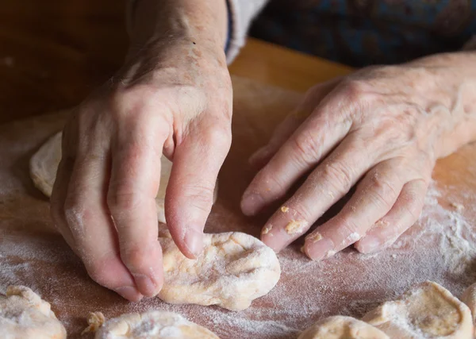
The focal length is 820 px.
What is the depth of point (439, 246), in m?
0.355
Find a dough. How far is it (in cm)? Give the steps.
Pixel: (52, 160)
Opposite edges: (30, 162), (216, 197)
Size in the image = √((216 − 30)² + (197 − 162)²) = 189 px
True size ≈ 8.7 cm
Depth = focal length × true size / size in the image = 820 × 8.7 / 189 = 37.7 cm
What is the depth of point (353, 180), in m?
0.357
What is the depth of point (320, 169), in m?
0.356
